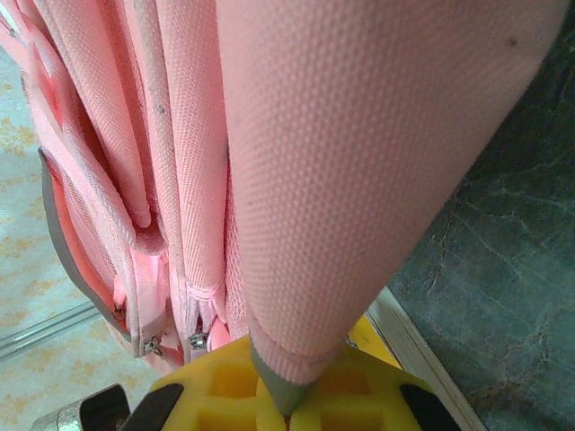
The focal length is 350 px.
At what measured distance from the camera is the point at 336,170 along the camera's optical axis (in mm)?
47

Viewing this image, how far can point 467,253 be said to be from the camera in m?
0.109

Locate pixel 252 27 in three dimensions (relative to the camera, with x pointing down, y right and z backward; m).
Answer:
(-0.024, -0.005, -0.045)

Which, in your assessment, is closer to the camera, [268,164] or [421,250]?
[268,164]

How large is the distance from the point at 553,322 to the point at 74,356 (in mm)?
899

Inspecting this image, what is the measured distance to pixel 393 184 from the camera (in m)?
0.050

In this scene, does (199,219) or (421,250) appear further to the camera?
(421,250)

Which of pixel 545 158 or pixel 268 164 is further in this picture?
pixel 545 158

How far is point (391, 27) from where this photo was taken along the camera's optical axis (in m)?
0.041

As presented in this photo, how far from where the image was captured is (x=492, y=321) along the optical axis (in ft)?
0.362

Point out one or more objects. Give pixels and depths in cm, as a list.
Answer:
- strap [359,162]: 4.7 cm
- table [486,269]: 10.6 cm

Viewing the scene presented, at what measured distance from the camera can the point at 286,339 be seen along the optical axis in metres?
0.060

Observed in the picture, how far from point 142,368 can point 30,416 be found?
205 millimetres

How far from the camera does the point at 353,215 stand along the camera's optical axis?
50mm

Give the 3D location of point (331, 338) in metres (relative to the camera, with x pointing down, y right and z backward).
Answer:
(0.022, 0.007, -0.061)

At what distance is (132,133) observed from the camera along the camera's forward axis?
0.105 meters

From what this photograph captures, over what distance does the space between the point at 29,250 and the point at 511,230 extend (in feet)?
2.340

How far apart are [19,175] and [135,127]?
0.505 meters
